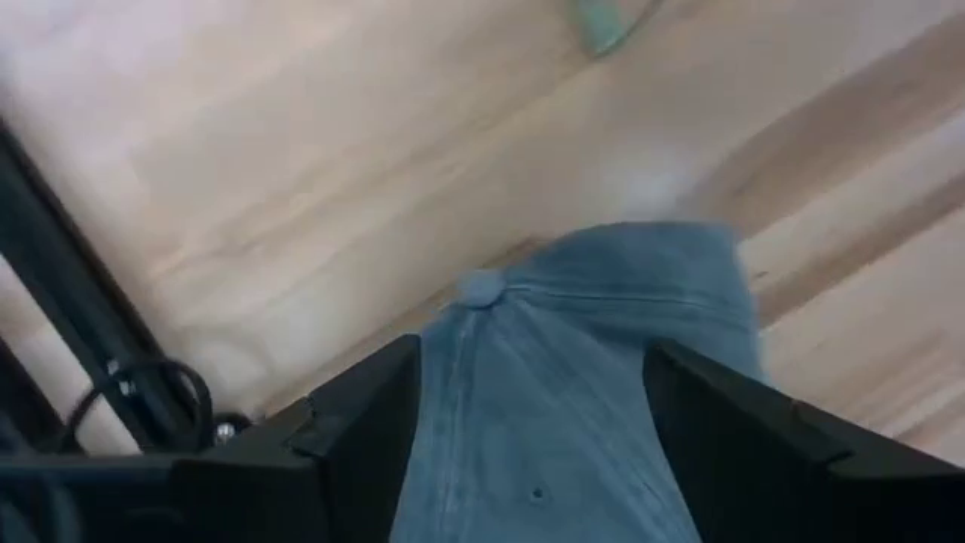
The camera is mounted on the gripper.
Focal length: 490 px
Sideways, where's the top button compared to the fingertips?
It comes to 1.1 cm to the left.
Sideways, where's the denim hat compared to the fingertips?
It comes to 0.6 cm to the right.
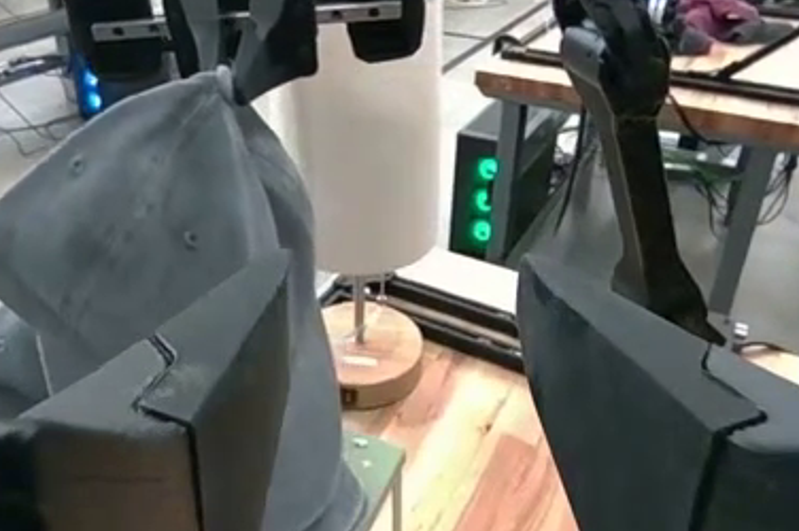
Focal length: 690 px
Sideways, where's the hat at 164,196 compared to the fingertips?
It comes to 8.6 cm to the left.
